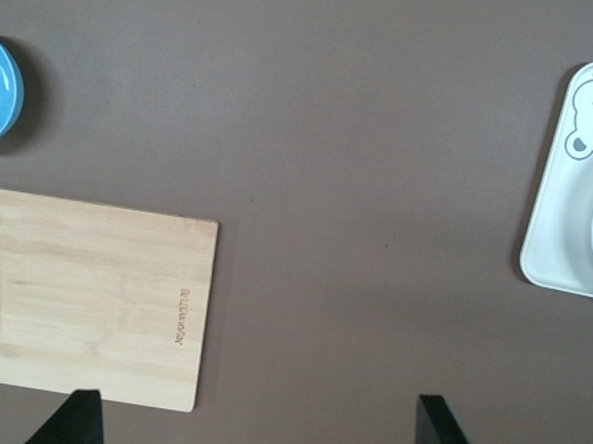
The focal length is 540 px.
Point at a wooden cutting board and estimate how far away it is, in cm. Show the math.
Position in the image: (101, 286)
Edge pixels: (50, 390), (78, 201)
Apparent span = sqrt((78 - 50)^2 + (390 - 201)^2) = 191 px
Actual span: about 23.8 cm
Depth = focal length * actual span / apparent span = 540 * 23.8 / 191 = 67.3 cm
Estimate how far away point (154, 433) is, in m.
0.669
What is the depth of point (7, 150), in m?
0.618
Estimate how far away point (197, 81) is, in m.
0.607
